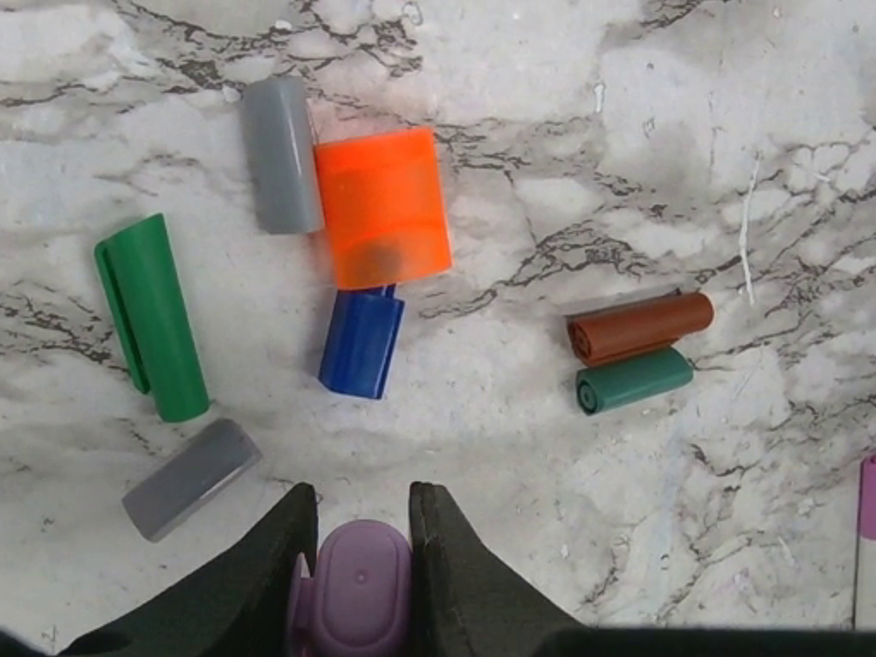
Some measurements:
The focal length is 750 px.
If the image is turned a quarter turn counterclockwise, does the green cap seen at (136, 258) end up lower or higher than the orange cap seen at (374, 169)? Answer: Lower.
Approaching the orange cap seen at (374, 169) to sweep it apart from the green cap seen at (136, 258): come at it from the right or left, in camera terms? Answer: Left.
